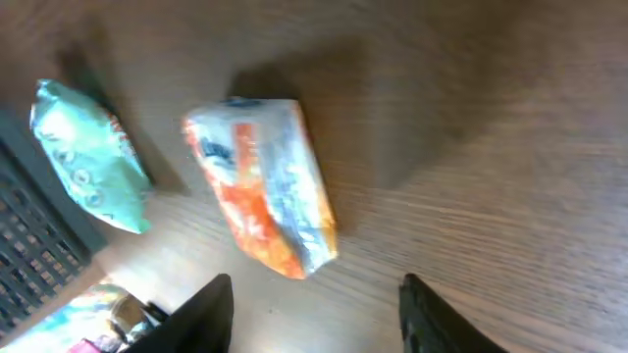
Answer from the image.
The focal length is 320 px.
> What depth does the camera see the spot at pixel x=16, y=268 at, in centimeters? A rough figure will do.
50 centimeters
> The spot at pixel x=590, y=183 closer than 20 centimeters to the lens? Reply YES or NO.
YES
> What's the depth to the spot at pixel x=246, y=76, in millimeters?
129 millimeters
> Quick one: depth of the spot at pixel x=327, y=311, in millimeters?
198 millimeters
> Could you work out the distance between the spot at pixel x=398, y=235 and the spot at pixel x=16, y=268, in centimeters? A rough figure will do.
64 centimeters
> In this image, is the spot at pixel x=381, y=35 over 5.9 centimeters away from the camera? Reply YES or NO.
YES
